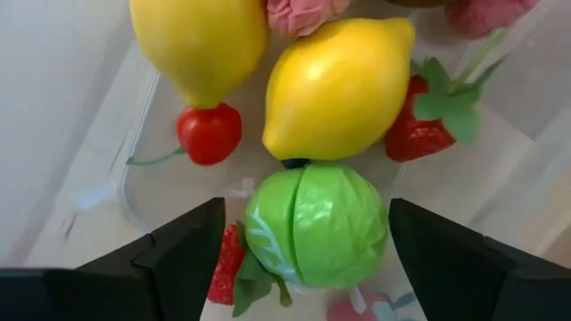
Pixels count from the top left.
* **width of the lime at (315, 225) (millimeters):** 52
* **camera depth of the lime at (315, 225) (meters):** 0.094
